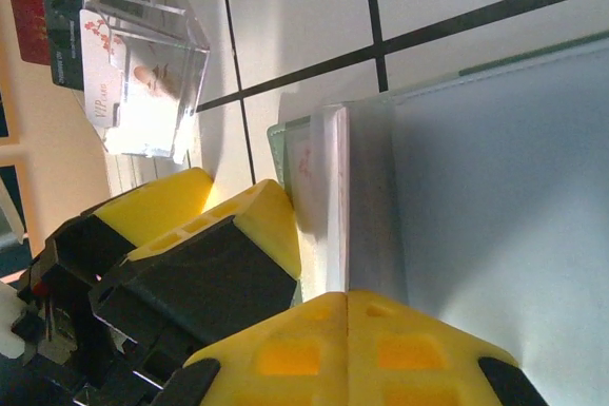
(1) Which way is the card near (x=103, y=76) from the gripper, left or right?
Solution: left
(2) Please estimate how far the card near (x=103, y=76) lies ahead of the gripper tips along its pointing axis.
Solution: 17.0 centimetres
